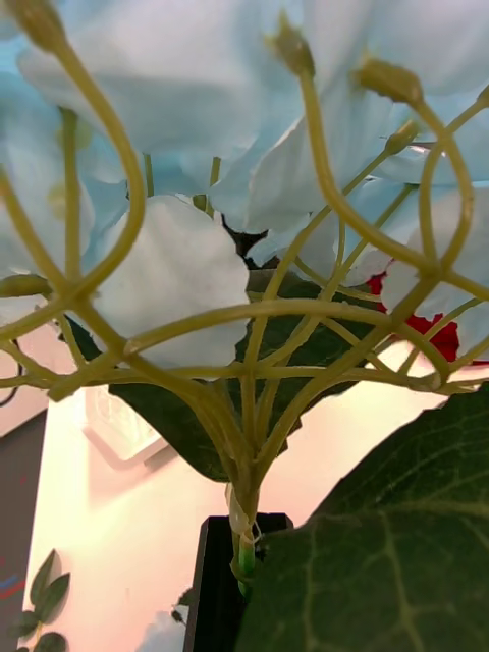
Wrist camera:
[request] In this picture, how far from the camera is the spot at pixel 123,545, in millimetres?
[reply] around 527 millimetres
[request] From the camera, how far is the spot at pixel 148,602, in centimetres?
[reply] around 44.8 centimetres
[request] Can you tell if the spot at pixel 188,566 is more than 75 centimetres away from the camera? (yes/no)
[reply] no
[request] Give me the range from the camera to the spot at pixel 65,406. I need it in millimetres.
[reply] around 910 millimetres
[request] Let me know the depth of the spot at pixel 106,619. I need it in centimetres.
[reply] around 45.6 centimetres
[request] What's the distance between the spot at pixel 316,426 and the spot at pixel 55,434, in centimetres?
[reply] around 58.2 centimetres
